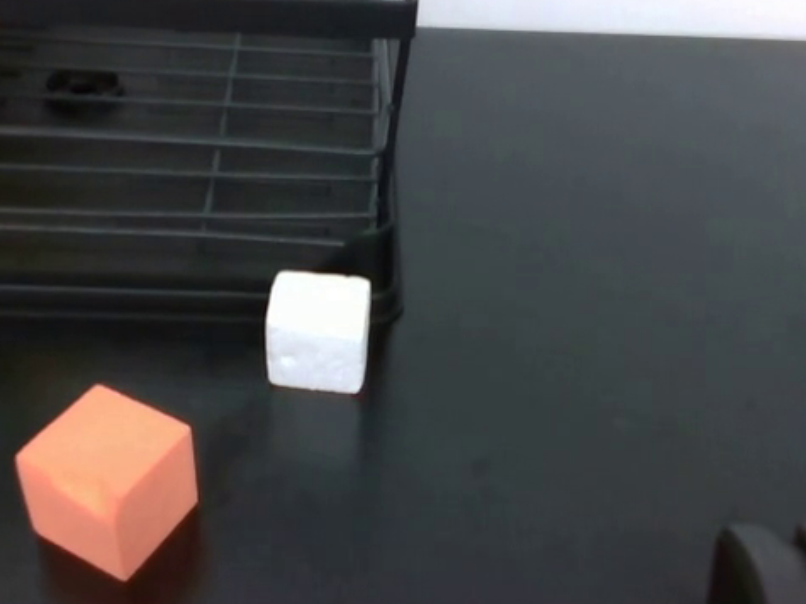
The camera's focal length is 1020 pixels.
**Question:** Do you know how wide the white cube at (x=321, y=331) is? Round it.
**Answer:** 3 centimetres

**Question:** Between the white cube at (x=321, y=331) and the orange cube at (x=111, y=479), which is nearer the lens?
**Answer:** The orange cube

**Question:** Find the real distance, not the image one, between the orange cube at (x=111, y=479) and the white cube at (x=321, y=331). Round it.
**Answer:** 9 centimetres

